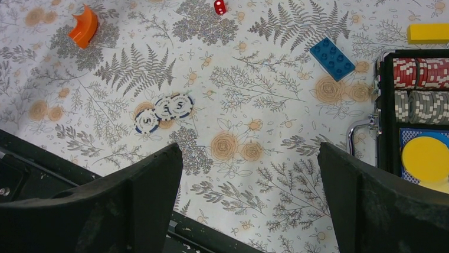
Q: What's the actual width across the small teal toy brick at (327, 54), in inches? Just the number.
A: 1.3
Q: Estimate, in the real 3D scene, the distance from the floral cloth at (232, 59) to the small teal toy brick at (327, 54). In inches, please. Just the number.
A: 5.7
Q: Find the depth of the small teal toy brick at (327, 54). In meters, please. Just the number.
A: 0.367
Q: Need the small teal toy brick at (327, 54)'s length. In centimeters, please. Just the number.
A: 6.2
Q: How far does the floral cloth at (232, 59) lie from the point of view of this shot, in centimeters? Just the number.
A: 40.9
